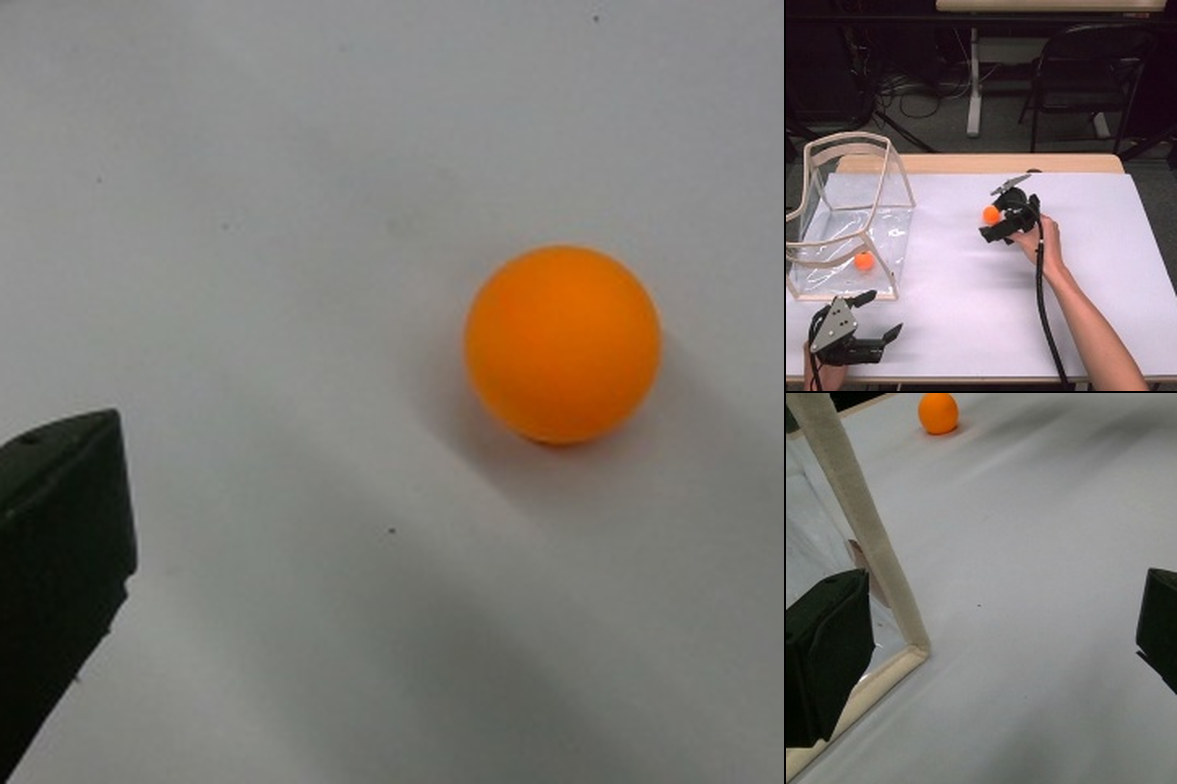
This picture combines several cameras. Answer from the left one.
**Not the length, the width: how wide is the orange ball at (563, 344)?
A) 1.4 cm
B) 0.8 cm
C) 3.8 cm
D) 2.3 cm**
C

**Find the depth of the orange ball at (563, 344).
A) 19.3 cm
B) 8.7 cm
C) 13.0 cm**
C

